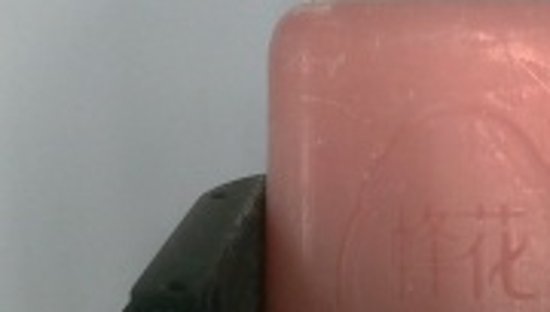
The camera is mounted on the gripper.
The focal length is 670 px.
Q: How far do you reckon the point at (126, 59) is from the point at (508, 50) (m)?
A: About 0.15 meters apart.
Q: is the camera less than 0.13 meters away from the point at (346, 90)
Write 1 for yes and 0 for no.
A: 1
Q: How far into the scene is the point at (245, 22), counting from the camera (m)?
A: 0.20 meters.
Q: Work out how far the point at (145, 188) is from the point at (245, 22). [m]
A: Looks like 0.05 meters.
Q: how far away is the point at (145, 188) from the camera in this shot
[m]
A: Its depth is about 0.19 meters.
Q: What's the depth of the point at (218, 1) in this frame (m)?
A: Depth: 0.20 meters.
